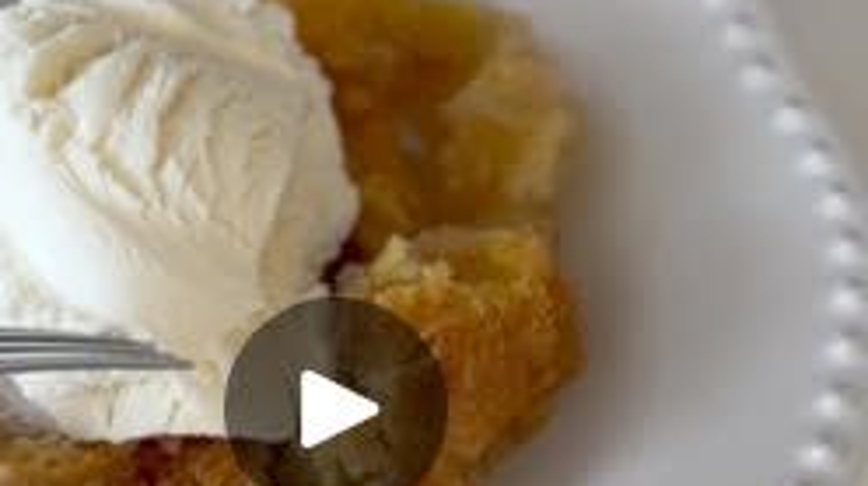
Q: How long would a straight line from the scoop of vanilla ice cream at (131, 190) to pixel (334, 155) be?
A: 3.4 cm
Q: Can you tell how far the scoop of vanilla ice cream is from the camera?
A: 46.2 cm
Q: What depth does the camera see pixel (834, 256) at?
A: 46.8 cm
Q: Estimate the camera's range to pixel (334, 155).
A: 48.2 cm
